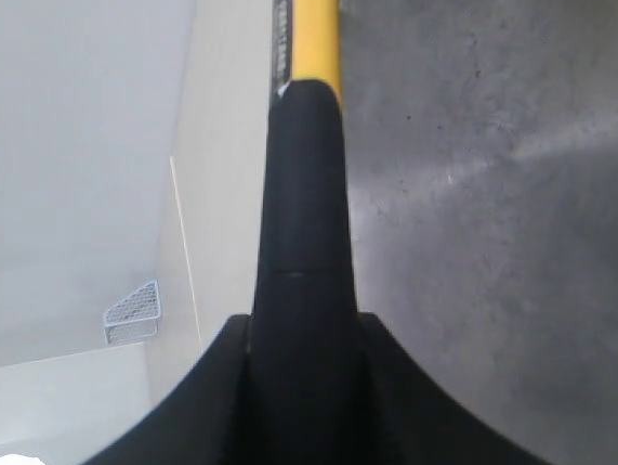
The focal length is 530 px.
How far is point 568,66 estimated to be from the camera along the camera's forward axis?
0.439 ft

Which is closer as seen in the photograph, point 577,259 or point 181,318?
point 577,259

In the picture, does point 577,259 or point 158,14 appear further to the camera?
point 158,14

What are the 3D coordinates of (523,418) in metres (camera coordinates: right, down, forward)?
(0.061, 0.053, 0.159)

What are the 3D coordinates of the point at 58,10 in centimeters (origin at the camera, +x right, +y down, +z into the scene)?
(-23.4, -20.8, 49.0)

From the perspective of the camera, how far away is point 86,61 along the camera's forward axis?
560 mm

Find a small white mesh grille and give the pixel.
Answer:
[130,311]

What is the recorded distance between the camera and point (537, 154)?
146mm

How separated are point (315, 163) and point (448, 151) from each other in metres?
0.093

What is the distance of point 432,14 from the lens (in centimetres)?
17.9

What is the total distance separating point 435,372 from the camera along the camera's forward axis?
0.195 metres

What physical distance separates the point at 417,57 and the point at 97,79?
1.640 ft

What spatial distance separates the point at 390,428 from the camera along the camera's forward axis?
7.7cm

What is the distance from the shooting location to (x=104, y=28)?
1.727 feet

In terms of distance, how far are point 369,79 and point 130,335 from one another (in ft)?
4.062

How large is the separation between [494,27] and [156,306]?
3.872 ft

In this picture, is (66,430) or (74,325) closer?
(74,325)

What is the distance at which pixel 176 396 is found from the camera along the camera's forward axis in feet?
0.274
